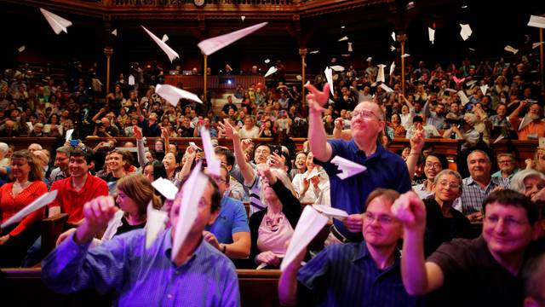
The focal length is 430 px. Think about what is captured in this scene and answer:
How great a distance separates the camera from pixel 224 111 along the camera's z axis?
35.4 ft

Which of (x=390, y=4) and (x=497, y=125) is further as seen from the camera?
(x=390, y=4)

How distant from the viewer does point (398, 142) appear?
7.02 metres

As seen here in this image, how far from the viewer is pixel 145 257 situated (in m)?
1.52

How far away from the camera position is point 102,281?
4.79ft

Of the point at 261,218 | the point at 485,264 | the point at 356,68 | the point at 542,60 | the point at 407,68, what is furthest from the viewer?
the point at 356,68

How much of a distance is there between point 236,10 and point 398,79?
192 inches

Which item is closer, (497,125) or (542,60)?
(497,125)

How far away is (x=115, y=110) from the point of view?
36.1 feet

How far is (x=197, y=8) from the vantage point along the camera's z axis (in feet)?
39.5

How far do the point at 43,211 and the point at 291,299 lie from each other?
240 cm

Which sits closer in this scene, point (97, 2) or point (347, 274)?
point (347, 274)

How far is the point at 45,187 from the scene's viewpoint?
10.8ft

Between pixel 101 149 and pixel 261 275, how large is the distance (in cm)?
543

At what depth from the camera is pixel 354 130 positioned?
2184mm

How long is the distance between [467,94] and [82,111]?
8.68m

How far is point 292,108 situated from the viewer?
10305mm

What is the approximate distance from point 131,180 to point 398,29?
10.0m

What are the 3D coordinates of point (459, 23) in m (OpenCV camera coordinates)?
(5.35, -3.72, 12.16)

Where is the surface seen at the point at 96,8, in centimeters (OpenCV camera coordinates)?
(-488, -403, 1180)

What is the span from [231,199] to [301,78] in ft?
36.3

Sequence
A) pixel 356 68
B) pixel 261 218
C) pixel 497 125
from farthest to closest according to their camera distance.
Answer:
pixel 356 68 → pixel 497 125 → pixel 261 218

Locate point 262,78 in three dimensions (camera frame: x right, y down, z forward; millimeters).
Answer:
(-306, -2332, 13305)
